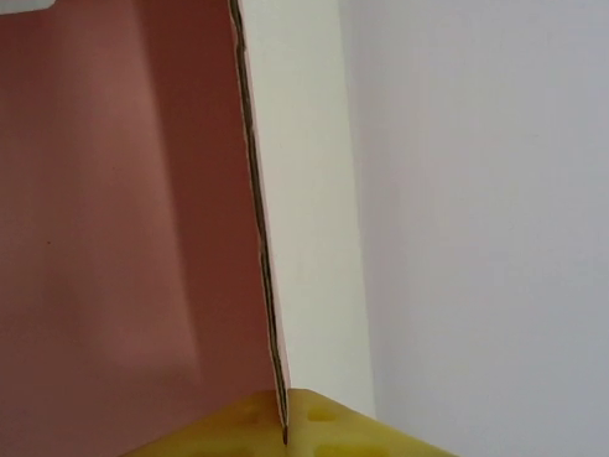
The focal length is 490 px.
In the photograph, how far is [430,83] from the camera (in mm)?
443

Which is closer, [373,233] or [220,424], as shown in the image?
[220,424]

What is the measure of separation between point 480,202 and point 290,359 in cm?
24.4

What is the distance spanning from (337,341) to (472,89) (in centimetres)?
25.1

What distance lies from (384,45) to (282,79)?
16.7cm

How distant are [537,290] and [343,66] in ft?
0.910

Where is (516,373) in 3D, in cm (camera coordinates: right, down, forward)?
(21.3, 14.6, 49.9)

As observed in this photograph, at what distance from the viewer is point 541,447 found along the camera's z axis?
51.3 cm

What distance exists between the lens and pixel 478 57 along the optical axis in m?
0.422

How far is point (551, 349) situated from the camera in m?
0.480

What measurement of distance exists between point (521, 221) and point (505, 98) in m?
0.112

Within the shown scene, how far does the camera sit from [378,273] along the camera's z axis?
51.9 cm

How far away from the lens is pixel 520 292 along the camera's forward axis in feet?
1.556

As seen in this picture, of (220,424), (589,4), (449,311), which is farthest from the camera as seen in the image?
(449,311)

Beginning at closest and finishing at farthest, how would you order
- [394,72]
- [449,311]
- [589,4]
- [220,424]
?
[220,424] < [589,4] < [394,72] < [449,311]

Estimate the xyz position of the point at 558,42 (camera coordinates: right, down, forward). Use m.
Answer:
(0.204, -0.150, 0.399)

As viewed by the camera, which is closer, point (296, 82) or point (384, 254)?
point (296, 82)

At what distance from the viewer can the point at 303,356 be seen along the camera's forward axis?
0.357 m

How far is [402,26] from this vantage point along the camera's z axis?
43.4 centimetres

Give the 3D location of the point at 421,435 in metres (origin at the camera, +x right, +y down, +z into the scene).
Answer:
(0.134, 0.239, 0.566)

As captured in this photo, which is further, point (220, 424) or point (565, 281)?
point (565, 281)

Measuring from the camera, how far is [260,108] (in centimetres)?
28.9

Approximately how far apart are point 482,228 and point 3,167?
423 millimetres
